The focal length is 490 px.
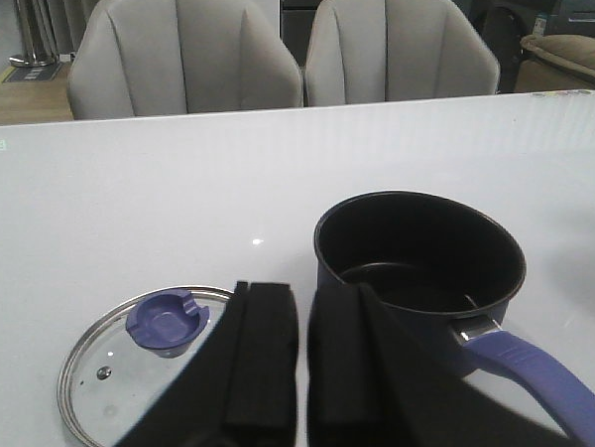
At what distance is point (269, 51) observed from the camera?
3.503 feet

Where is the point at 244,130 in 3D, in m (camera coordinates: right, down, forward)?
(-0.090, -0.158, 0.822)

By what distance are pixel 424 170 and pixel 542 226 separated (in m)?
0.18

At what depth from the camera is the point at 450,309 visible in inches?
18.11

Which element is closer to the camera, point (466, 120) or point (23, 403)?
point (23, 403)

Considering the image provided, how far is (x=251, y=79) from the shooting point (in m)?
1.10

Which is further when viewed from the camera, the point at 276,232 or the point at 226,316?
the point at 276,232

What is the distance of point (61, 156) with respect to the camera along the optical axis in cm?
72.3

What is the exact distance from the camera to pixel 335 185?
672mm

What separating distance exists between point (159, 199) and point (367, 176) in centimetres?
28.9

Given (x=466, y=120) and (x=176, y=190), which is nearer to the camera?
(x=176, y=190)

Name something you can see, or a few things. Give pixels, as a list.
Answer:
- glass lid (136, 369)

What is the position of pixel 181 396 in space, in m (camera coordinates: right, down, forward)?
(-0.017, 0.025, 0.074)

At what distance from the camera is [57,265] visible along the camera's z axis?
0.52m

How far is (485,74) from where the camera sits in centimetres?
114.6

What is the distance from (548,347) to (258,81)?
0.85 m

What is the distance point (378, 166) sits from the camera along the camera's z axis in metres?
0.72

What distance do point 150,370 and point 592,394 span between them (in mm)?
316
